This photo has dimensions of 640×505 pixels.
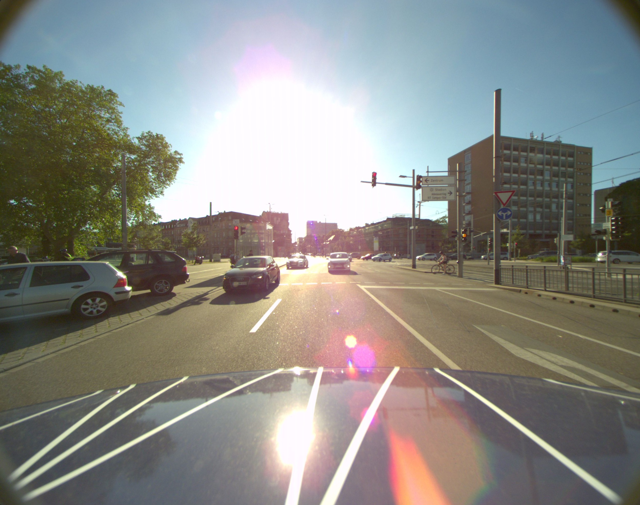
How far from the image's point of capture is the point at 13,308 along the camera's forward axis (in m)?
4.60

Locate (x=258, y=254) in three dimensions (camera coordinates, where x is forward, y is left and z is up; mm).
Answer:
(20058, 5588, 58)

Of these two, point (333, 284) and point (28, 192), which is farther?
point (28, 192)

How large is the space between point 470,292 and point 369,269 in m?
11.3

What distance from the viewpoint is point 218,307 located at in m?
7.01

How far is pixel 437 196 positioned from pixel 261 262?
35.9 ft

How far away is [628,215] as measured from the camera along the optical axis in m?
56.3

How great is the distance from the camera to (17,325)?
4.65 m

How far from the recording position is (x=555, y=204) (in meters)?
77.3

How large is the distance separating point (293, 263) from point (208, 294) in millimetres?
12902

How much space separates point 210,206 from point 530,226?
94.7m

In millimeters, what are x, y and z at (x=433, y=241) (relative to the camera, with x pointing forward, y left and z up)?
(79727, -39749, 4993)

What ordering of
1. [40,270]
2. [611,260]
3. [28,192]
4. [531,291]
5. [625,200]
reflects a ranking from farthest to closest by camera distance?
[625,200] → [611,260] → [28,192] → [531,291] → [40,270]

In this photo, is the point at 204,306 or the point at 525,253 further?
the point at 525,253

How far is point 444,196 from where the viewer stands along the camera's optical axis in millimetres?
13429

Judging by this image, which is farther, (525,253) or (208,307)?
(525,253)

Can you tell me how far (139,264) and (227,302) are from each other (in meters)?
3.50

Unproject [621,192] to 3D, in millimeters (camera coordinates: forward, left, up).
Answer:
(56134, -74895, 15504)

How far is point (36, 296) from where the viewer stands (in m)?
4.85

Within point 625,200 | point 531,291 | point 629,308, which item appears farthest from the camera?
point 625,200

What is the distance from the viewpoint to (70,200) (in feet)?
58.6

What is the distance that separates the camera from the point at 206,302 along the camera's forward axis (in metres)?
7.70

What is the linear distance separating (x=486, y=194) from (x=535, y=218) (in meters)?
19.5
